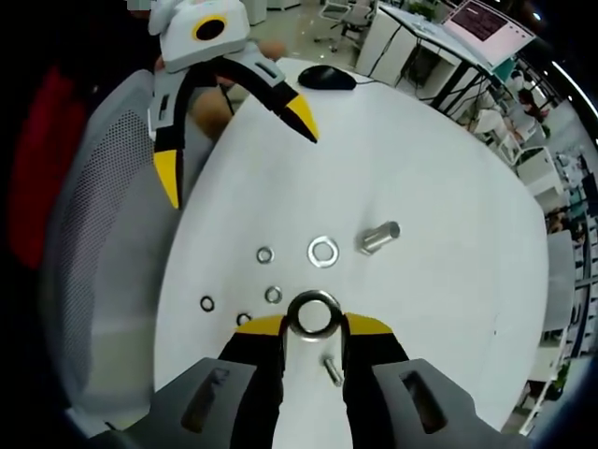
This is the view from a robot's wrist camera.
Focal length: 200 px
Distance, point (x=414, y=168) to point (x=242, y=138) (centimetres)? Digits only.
27.0
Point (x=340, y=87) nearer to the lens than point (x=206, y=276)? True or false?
false
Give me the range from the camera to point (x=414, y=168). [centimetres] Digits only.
27.8
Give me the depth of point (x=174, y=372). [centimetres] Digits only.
16.2
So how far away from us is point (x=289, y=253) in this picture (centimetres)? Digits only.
22.2
